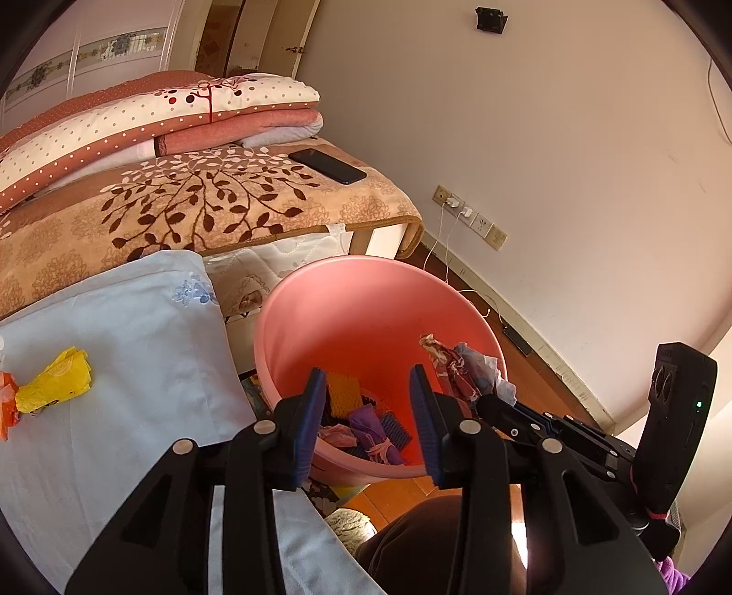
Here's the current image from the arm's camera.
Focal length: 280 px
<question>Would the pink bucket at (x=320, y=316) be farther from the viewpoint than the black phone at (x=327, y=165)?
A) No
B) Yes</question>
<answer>A</answer>
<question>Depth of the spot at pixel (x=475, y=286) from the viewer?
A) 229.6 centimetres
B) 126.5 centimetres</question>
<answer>B</answer>
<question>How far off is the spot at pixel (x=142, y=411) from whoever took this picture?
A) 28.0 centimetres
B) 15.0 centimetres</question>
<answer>B</answer>
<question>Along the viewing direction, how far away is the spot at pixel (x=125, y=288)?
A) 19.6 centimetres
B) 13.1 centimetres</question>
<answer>A</answer>
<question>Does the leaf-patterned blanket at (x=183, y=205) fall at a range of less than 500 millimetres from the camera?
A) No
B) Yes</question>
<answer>B</answer>
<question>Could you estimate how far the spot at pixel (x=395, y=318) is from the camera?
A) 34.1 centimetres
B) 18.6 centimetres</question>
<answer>A</answer>
